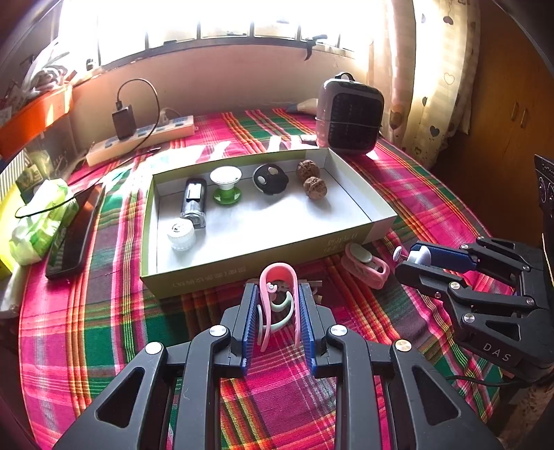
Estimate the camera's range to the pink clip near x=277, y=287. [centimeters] 11.8 centimeters, roughly.
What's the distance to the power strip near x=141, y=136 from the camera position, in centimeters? It's 33.0 centimeters away.
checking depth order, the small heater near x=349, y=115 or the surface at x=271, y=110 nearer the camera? The small heater near x=349, y=115, it seems.
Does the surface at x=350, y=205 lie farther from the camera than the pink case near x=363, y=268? Yes
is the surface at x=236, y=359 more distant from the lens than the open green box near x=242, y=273 No
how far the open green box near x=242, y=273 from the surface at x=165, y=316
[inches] I'd say 2.9 inches.
